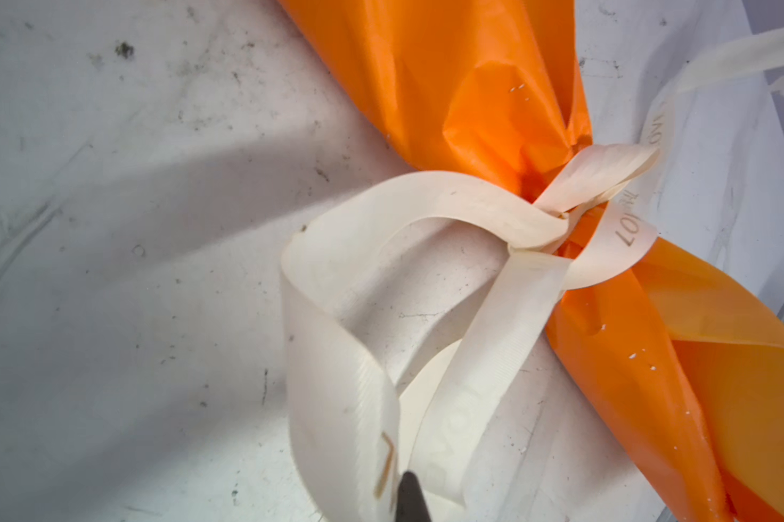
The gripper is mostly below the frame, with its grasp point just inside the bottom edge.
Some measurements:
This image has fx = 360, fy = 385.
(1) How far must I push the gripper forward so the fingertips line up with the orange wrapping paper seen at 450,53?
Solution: It's 9.5 cm.
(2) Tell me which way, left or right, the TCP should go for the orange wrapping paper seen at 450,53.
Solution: right
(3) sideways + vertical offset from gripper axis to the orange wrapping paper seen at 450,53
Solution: Move 2.1 cm to the right and 10.1 cm up.
